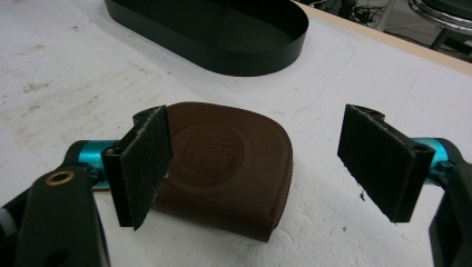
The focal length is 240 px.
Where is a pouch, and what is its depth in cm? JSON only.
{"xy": [223, 166], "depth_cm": 15.3}
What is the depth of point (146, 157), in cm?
8.4
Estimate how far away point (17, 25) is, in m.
0.30
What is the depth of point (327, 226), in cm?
15.9
